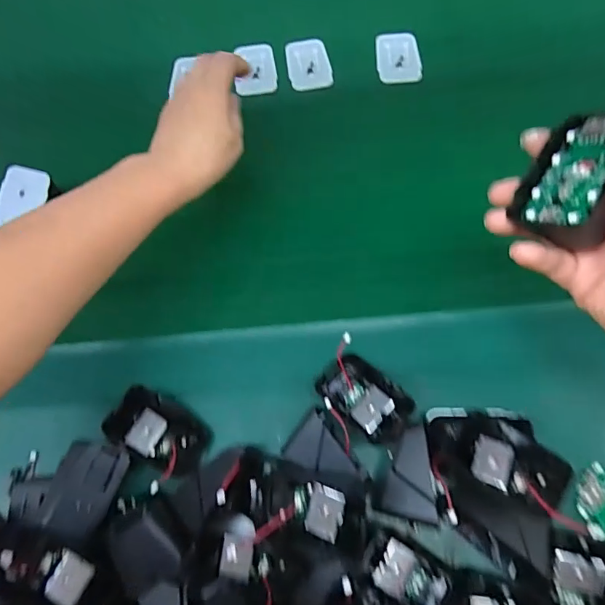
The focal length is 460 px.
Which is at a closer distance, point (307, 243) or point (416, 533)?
point (416, 533)

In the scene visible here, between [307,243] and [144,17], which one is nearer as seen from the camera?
[307,243]

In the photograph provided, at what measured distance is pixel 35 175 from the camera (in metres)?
0.408

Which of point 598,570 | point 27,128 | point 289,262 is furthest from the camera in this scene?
point 27,128

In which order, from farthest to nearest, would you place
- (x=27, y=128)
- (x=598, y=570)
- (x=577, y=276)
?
(x=27, y=128) > (x=598, y=570) > (x=577, y=276)

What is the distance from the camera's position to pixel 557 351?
375 mm

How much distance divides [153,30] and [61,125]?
38.5 centimetres

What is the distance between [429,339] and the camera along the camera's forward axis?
1.344ft

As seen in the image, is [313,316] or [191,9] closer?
[313,316]

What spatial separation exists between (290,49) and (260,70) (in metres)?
0.043

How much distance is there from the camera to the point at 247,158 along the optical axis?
18.88 inches

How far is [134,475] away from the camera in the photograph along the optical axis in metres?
0.330

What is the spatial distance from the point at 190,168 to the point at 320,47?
28.4cm

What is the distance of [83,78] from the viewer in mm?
1325

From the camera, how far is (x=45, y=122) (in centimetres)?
123.7

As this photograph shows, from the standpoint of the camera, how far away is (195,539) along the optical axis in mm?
281

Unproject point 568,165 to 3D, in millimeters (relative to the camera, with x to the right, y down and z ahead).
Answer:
(139, -72, 242)

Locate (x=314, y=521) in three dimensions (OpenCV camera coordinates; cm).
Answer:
(0.7, 13.6, 28.9)

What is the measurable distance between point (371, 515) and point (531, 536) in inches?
4.06

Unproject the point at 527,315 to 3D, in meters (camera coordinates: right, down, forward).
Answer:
(0.189, 0.011, 0.390)

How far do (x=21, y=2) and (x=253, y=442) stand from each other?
134.2 cm

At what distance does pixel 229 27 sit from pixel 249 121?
3.813 ft

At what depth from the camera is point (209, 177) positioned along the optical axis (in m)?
0.339
